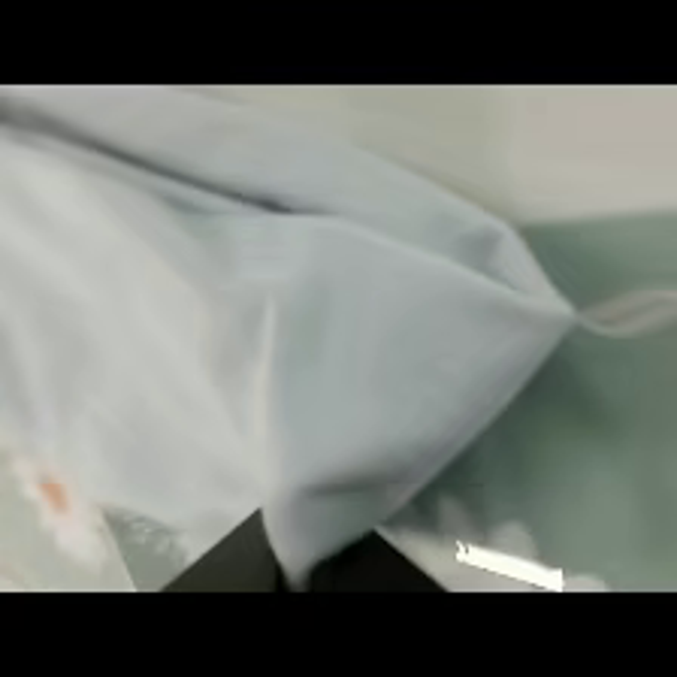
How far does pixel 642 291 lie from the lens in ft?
0.48

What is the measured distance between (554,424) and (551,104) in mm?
75

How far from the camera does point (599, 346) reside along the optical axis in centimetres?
15.6

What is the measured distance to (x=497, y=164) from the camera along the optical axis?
154 mm

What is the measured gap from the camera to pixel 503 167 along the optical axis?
153 mm

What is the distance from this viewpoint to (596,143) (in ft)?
0.45

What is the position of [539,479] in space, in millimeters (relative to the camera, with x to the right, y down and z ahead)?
(64, 27, 180)

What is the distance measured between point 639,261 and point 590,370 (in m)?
0.03

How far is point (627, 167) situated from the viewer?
0.14m

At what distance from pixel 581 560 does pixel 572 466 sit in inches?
1.09

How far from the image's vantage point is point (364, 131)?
17.8 cm

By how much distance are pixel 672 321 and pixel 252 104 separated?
0.12 m

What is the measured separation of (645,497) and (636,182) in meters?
0.07

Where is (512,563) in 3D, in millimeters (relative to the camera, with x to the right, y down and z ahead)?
(62, 54, 198)

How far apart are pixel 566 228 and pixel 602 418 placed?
1.79 inches

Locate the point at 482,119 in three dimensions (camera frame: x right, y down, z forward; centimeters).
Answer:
(4.2, -5.7, 15.3)

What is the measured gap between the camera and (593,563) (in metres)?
0.18

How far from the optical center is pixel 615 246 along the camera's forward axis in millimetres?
145
